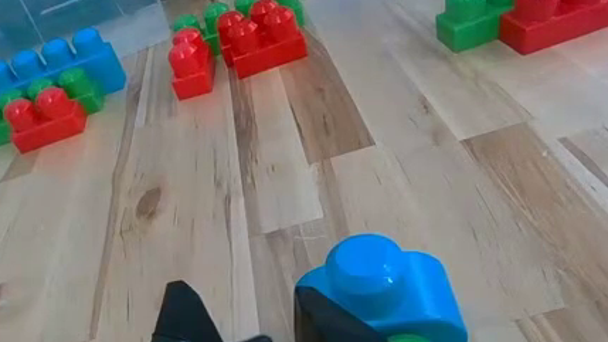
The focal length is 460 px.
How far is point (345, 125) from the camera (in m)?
0.31
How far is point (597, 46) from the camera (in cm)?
29.2
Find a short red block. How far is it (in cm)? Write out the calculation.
Pixel: (51, 119)
Endpoints: (12, 129), (80, 104)
Span in pixels = √((80 - 12)² + (129 - 104)²) = 72 px
Physical span ≈ 6.3 cm
Depth = focal length × physical span / span in pixels = 460 × 6.3 / 72 = 40.2 cm
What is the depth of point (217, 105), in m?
0.38
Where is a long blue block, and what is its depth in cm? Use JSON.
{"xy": [95, 56], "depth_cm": 43.5}
